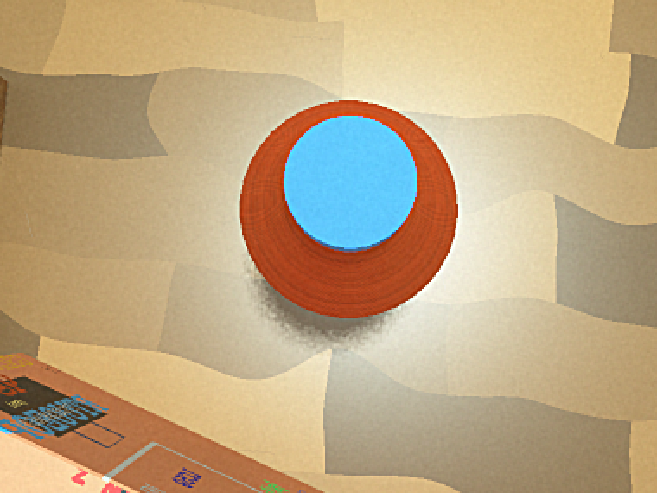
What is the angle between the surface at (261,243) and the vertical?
28°

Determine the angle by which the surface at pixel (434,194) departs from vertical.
28°

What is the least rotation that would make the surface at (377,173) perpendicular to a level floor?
90°

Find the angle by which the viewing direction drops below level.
86°

